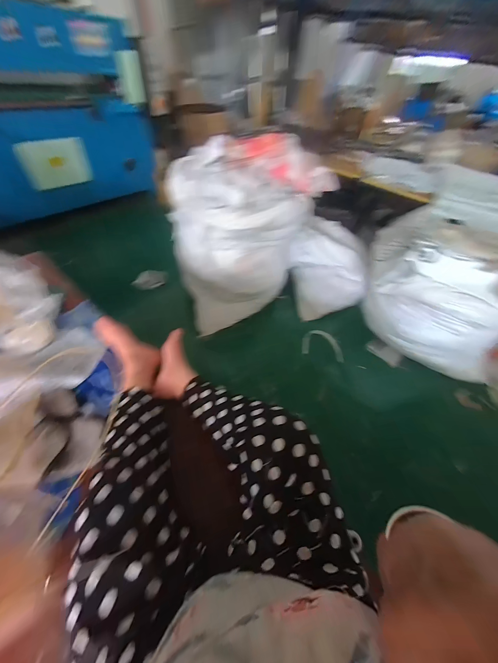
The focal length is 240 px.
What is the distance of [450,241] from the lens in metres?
1.452

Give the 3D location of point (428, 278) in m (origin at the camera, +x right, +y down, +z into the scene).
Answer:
(0.965, -0.283, 1.270)

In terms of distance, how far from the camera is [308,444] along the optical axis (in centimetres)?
40.7

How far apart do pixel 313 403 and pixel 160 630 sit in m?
1.667

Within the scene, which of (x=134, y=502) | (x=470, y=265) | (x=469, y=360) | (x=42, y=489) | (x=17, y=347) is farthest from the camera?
(x=469, y=360)

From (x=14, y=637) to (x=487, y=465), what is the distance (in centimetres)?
220.5

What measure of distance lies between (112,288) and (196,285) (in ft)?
2.830

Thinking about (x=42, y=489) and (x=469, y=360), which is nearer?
(x=42, y=489)

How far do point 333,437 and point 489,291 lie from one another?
1.250 meters

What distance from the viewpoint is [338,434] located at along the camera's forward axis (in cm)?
170.4

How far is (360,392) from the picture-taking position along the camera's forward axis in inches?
72.89

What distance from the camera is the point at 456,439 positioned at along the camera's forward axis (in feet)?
5.054

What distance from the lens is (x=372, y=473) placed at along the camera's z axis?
59.16 inches

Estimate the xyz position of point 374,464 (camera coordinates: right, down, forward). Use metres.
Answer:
(0.795, 0.845, 1.505)

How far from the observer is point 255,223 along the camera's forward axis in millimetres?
1428

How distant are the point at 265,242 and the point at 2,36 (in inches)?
85.58

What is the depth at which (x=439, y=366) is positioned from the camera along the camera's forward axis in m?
1.597

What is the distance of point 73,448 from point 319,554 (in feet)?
1.805

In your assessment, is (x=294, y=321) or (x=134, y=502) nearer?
(x=134, y=502)

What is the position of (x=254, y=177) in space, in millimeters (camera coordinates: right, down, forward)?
(29, -867, 1332)

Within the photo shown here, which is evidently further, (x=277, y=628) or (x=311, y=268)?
(x=311, y=268)

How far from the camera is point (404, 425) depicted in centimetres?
168.7

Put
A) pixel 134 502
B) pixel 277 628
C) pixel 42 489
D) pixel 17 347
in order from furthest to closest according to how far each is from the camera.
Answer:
1. pixel 17 347
2. pixel 42 489
3. pixel 134 502
4. pixel 277 628
